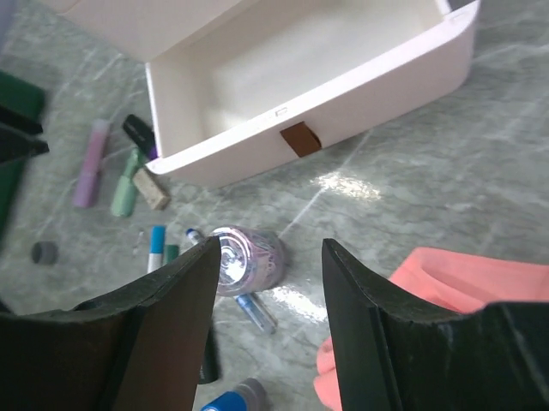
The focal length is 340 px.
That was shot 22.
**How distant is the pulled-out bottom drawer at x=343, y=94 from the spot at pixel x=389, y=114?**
Around 65 millimetres.

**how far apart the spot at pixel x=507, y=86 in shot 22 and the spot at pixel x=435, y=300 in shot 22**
Around 168 millimetres, point to point.

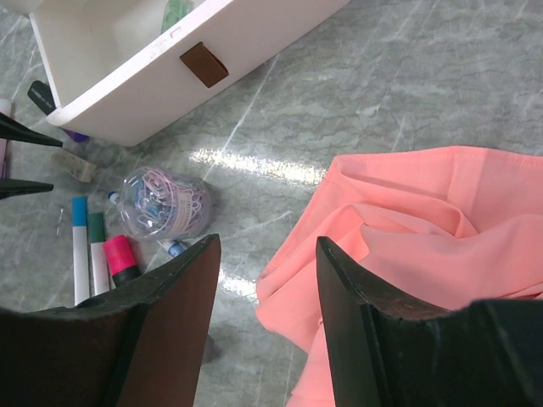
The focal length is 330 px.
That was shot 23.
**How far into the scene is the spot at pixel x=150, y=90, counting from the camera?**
Around 263 millimetres.

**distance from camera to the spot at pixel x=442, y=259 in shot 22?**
About 249 millimetres.

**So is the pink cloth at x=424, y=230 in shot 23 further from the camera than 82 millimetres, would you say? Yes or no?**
yes

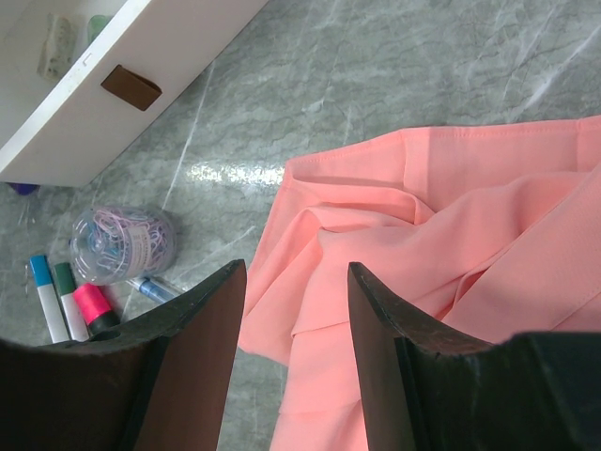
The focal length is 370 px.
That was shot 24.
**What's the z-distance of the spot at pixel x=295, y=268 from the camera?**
It's roughly 255 millimetres from the lens.

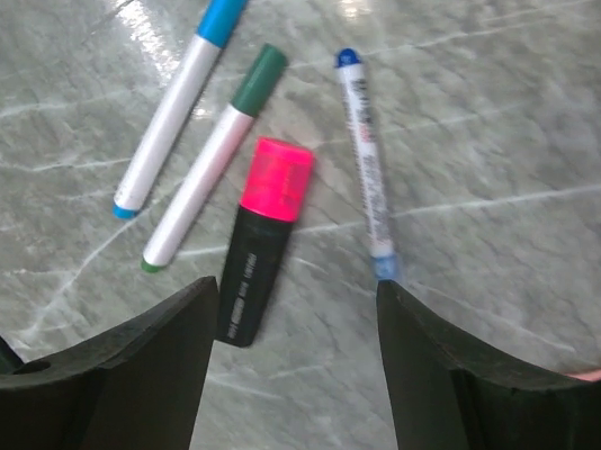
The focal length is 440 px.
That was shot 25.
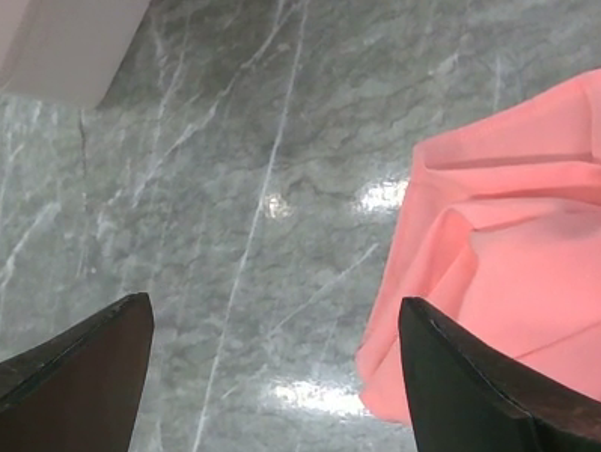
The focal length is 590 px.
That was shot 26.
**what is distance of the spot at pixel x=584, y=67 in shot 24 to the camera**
Depth: 211 millimetres.

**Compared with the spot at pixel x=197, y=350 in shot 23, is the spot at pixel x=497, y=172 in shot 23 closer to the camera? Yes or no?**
no

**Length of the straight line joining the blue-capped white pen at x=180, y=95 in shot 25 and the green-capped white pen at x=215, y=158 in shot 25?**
They're about 31 millimetres apart.

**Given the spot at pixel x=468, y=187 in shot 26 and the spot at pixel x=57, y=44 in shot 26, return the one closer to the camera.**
The spot at pixel x=468, y=187 in shot 26, I think.

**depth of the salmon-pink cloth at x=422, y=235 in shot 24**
Roughly 198 millimetres from the viewpoint.

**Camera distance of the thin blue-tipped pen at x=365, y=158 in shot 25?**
Around 194 millimetres.

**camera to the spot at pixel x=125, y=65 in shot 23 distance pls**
Its depth is about 243 millimetres.

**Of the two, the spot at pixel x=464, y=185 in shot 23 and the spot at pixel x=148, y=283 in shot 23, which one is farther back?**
the spot at pixel x=464, y=185 in shot 23

